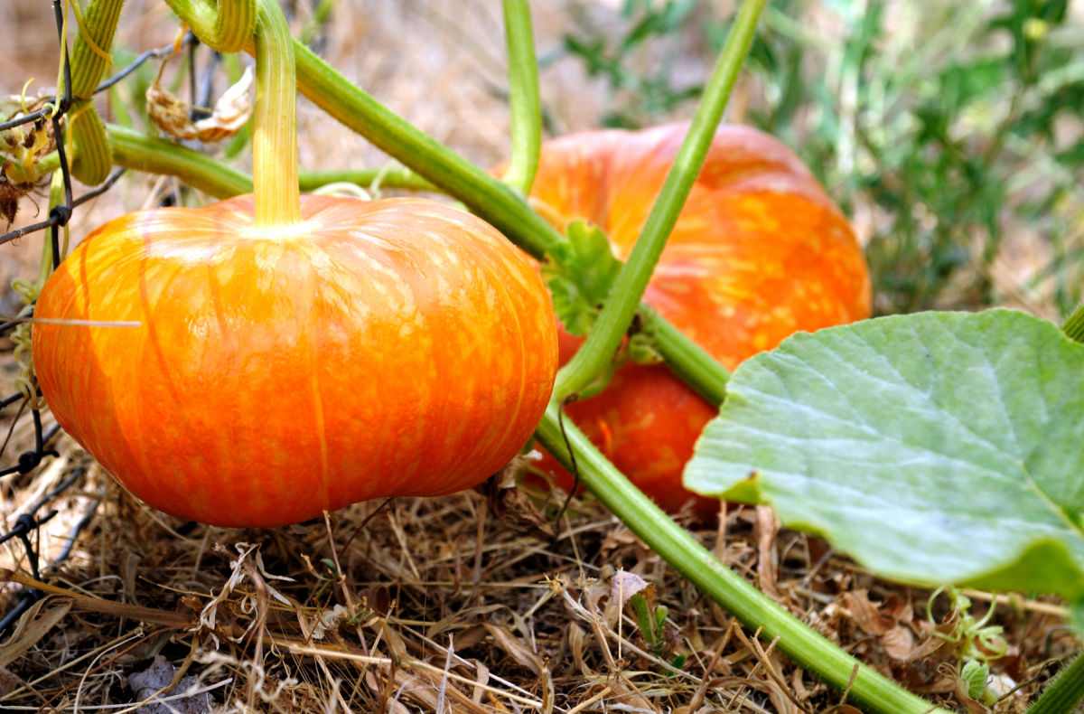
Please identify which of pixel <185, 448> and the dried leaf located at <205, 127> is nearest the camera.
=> pixel <185, 448>
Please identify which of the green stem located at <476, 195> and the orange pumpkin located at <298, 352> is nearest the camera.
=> orange pumpkin
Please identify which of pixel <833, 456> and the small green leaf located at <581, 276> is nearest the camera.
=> pixel <833, 456>
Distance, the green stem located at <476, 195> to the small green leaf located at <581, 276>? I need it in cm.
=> 5.9
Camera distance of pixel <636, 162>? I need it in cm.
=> 83.6
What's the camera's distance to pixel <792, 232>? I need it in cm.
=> 80.1
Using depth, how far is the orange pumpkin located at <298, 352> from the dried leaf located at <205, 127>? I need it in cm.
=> 14.6
